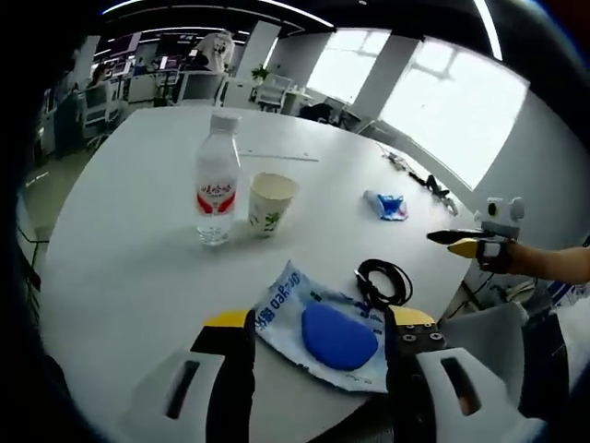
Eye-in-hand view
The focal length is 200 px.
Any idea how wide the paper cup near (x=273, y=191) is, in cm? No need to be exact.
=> 5 cm
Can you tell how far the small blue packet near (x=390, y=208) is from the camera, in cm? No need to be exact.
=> 54 cm
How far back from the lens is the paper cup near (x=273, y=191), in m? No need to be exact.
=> 0.30 m
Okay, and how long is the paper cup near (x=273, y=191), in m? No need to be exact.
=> 0.09 m
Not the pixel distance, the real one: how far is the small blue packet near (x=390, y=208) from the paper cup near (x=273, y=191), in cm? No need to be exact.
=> 37 cm
